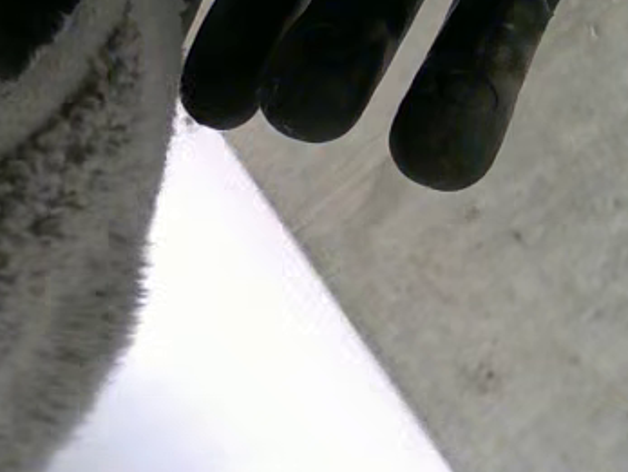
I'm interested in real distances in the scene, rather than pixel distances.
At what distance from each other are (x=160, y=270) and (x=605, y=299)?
34.2 cm

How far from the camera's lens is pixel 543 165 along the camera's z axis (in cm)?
60.0

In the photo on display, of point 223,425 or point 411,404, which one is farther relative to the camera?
point 411,404

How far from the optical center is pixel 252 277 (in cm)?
61.3

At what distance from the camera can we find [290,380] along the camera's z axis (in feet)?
1.85

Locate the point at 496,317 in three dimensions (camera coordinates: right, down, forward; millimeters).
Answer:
(149, 66, 623)

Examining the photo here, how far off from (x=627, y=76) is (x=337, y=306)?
0.31m

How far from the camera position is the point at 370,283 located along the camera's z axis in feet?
2.22

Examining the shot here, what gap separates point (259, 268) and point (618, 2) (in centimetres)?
35.4

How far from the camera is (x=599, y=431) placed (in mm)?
590

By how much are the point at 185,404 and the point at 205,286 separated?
11.2 cm

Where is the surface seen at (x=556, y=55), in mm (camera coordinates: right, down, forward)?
(192, -146, 591)

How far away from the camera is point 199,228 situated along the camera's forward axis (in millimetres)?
603

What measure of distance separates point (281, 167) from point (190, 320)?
0.24 metres

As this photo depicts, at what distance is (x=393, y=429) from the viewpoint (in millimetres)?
617

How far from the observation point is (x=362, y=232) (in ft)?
2.23

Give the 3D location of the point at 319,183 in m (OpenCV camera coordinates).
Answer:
(0.004, -0.052, 0.699)

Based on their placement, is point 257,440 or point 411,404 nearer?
point 257,440

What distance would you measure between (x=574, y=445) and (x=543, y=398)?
40 millimetres

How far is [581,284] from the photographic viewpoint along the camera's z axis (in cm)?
59.1

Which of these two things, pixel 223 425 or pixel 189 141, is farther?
pixel 189 141
